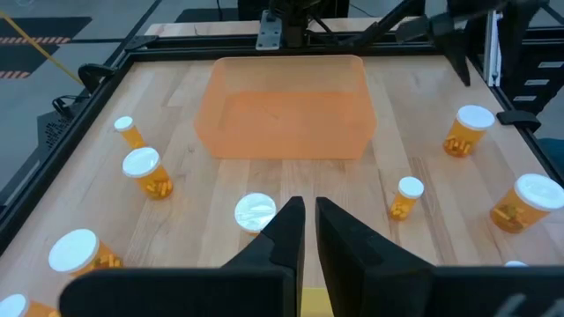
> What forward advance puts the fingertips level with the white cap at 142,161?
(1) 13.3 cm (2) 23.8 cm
2
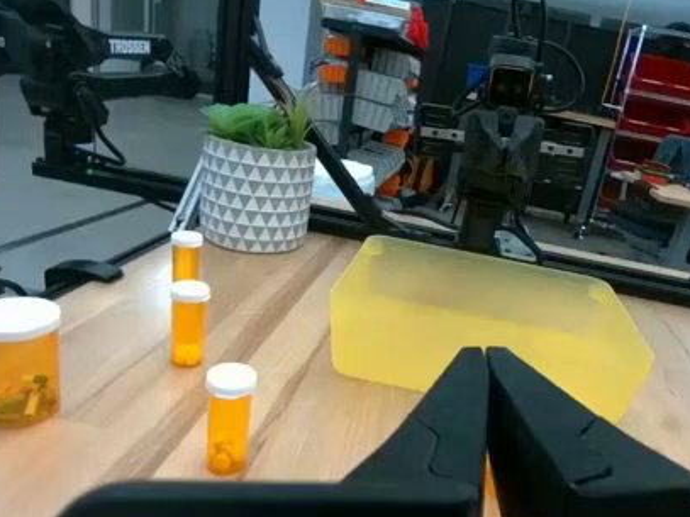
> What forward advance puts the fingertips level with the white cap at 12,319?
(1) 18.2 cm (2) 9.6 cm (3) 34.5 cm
1
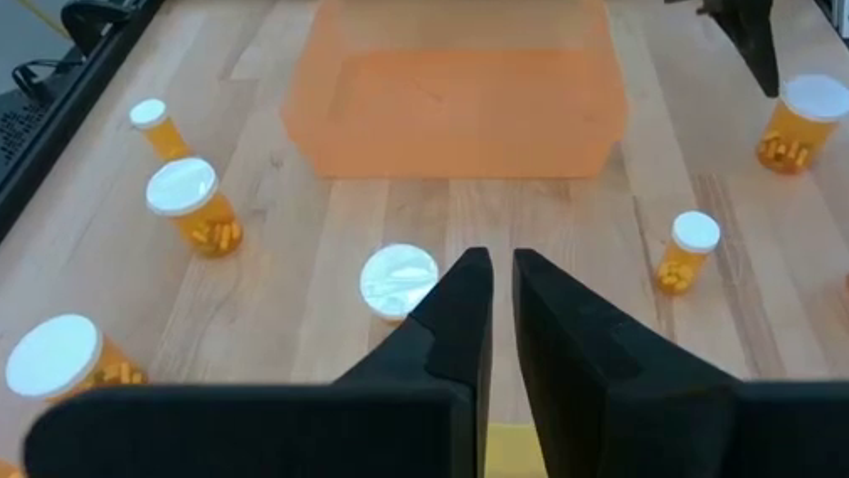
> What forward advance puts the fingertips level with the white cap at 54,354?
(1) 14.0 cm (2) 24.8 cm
1
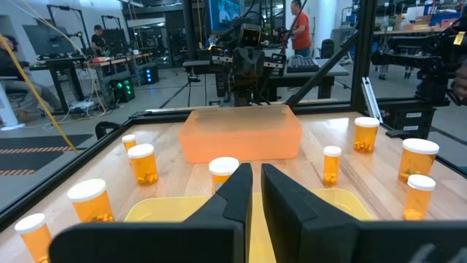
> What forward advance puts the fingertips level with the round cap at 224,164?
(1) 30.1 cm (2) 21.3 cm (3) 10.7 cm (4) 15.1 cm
2
